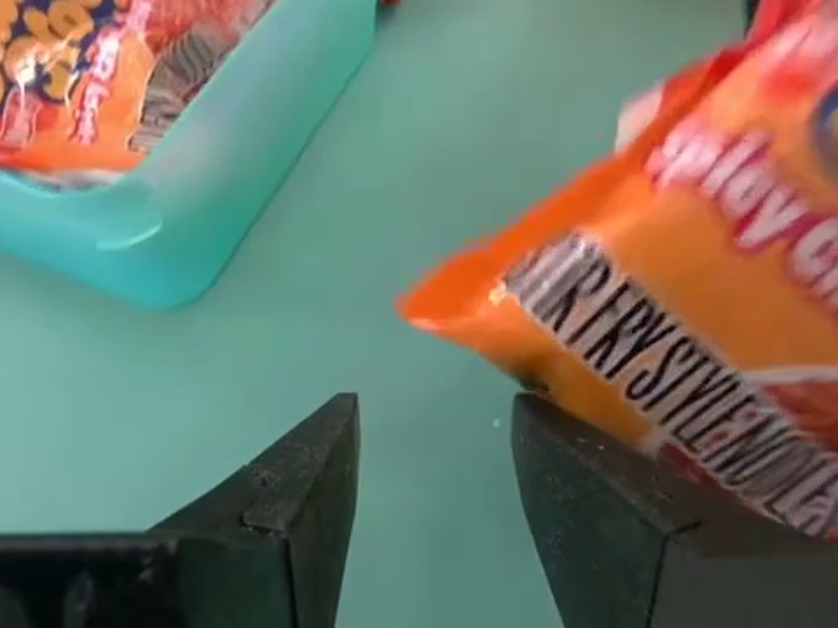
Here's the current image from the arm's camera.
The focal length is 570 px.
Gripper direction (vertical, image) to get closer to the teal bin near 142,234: up.
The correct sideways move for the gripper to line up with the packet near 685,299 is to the right.
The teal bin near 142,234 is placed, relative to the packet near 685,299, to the left in this shot.
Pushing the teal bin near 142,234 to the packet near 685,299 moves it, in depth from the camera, closer
